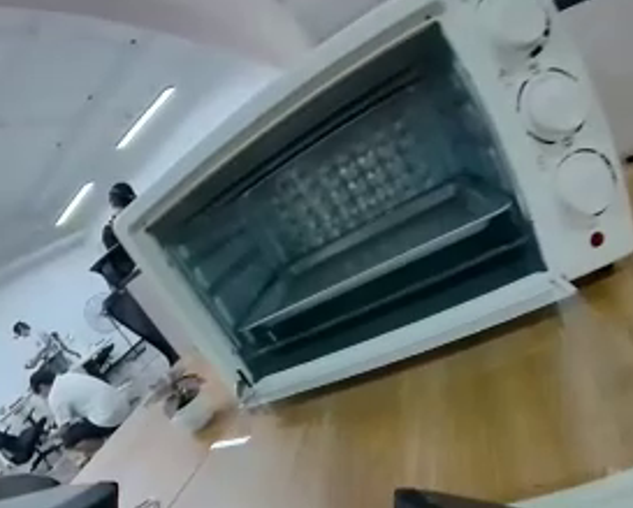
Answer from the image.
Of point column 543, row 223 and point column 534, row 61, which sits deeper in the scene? point column 543, row 223
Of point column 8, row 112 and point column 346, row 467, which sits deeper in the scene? point column 8, row 112
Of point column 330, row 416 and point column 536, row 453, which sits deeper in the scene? point column 330, row 416
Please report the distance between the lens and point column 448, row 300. 34.4cm
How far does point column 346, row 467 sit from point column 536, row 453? 13.3cm
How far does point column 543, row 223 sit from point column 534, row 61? 11.8cm
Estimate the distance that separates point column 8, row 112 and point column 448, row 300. 443.7cm
